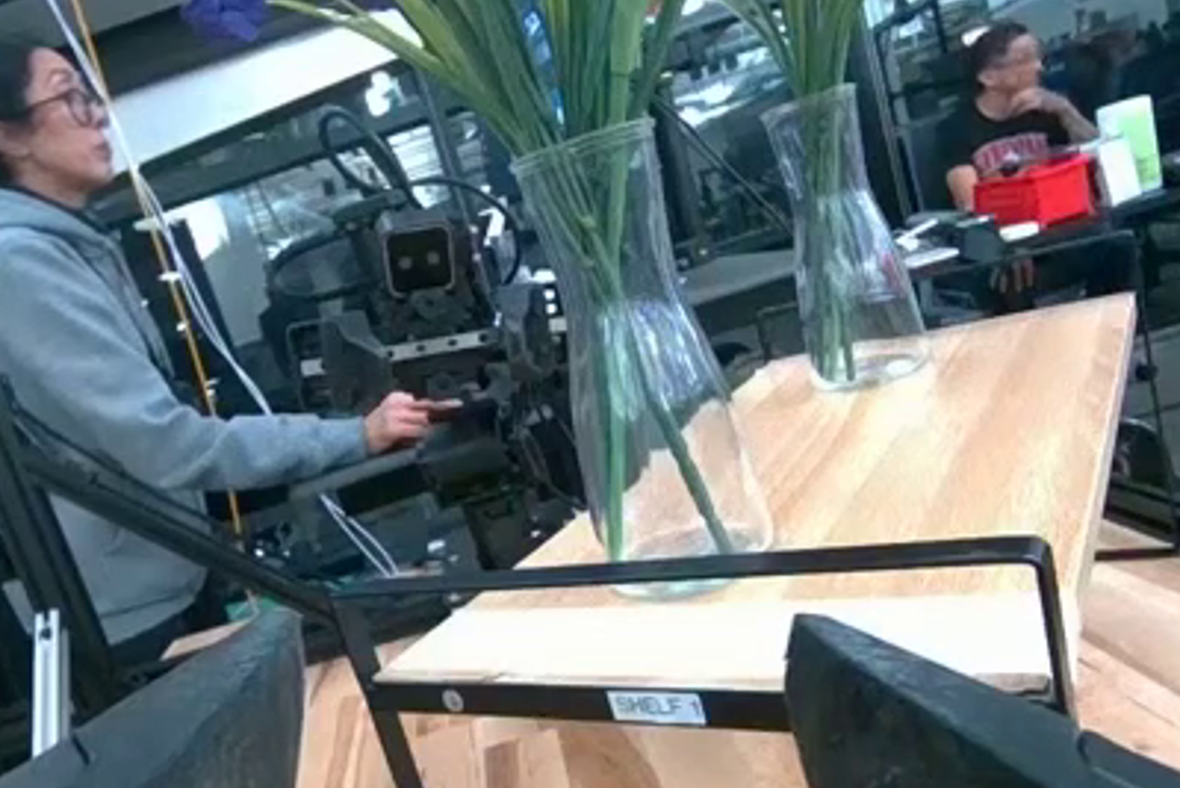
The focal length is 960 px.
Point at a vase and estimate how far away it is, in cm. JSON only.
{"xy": [859, 320], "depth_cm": 48.3}
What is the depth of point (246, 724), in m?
0.085
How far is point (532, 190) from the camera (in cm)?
29.1
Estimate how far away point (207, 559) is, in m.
0.764
